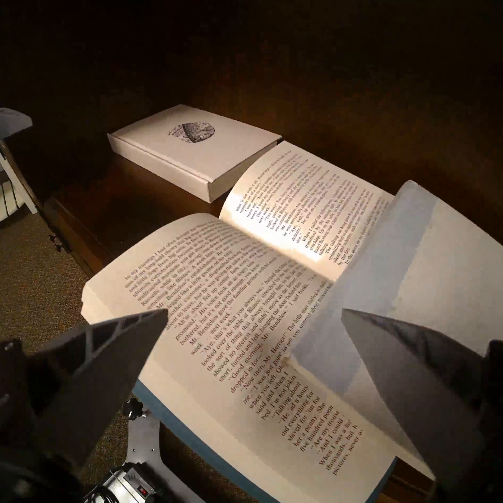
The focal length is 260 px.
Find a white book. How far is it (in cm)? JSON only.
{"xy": [244, 281], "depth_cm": 19.3}
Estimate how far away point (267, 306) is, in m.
0.18
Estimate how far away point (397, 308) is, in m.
0.17
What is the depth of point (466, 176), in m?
0.25
